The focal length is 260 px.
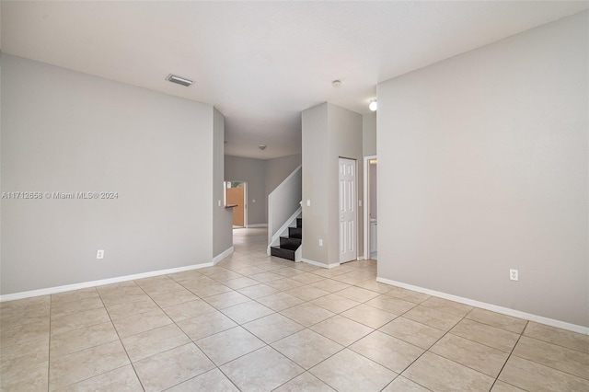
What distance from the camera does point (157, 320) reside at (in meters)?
2.71

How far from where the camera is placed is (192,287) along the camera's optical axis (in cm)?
376

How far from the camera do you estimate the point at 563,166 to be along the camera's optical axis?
2.55 metres

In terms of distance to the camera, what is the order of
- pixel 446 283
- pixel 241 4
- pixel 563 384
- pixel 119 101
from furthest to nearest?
pixel 119 101
pixel 446 283
pixel 241 4
pixel 563 384

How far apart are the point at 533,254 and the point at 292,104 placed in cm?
416

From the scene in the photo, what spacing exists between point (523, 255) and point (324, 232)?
111 inches

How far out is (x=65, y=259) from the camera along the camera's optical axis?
3.57 meters

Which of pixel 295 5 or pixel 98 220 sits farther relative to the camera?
pixel 98 220

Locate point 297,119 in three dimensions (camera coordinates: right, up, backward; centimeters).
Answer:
(7, 178, -597)

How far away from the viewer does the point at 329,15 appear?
100.0 inches

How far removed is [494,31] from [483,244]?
234cm

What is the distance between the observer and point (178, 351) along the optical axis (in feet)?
7.06

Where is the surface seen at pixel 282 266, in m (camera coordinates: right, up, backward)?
(-0.24, -1.35, -4.97)

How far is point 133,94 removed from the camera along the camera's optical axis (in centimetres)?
413

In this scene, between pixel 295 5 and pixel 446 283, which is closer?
pixel 295 5

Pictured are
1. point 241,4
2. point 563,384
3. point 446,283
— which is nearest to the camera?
point 563,384

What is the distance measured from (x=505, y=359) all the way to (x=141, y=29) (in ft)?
15.0

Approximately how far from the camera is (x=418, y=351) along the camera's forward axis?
7.09 feet

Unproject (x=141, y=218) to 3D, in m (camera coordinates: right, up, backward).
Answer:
(-2.48, -0.37, -4.19)

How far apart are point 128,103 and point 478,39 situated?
484cm

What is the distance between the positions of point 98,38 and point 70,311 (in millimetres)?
3111

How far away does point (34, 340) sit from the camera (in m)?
2.32

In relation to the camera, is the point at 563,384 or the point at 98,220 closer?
the point at 563,384
